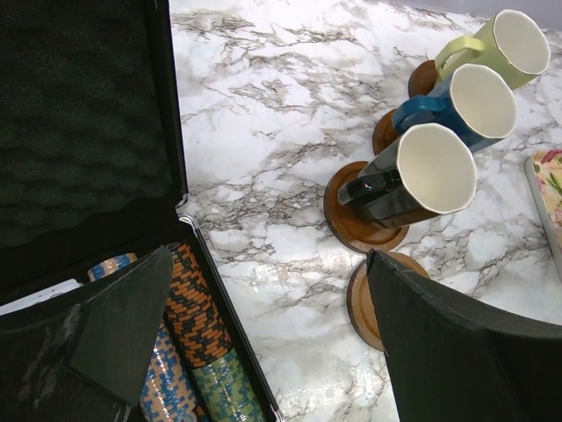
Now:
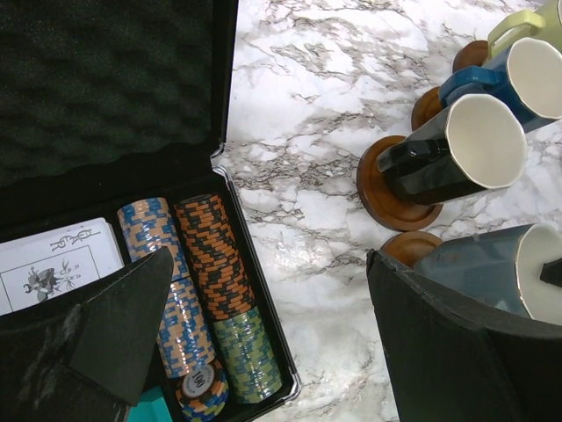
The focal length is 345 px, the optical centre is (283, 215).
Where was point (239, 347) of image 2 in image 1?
[219, 392]
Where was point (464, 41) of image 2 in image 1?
[416, 62]
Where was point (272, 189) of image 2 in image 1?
[242, 228]
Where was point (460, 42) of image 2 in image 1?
[413, 63]
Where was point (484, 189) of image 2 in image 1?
[439, 214]
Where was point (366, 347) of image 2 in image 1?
[348, 372]
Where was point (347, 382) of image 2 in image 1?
[332, 410]
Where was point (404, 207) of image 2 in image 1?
[372, 230]
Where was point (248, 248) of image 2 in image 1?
[220, 291]
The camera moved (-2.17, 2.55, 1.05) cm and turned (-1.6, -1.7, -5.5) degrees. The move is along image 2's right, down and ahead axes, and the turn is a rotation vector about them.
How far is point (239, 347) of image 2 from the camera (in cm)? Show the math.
Same point in image 1: (219, 392)
Lens distortion: small
Without the rotation = (219, 392) rotated by (1.6, 1.7, 5.5) degrees = (214, 373)
Shift in y = 373 - 347 = 26 px
Pixels from centre = 373 - 215 = 158 px
Depth = (focal length · move down - pixels from centre · move ahead) / shift = (345 · 2.55 - 158 · 1.05) / 26 = (879.75 - 165.9) / 26 = 713.85 / 26 = 27.5 cm
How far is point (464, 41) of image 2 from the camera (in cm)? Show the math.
Same point in image 1: (416, 62)
Lens distortion: small
Without the rotation = (416, 62) rotated by (1.6, 1.7, 5.5) degrees = (445, 63)
Shift in y = 63 - 41 = 22 px
Pixels from centre = 63 - 215 = -152 px
Depth = (focal length · move down - pixels from centre · move ahead) / shift = (345 · 2.55 - (-152) · 1.05) / 22 = (879.75 - (-159.6)) / 22 = 1039.35 / 22 = 47.2 cm
